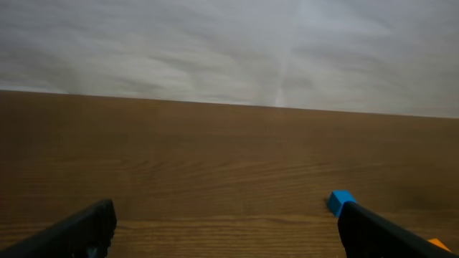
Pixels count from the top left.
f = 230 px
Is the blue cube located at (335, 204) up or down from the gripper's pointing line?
Down
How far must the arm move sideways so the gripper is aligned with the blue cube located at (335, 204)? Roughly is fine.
15 centimetres to the right
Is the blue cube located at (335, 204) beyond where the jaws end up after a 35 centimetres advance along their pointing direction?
No
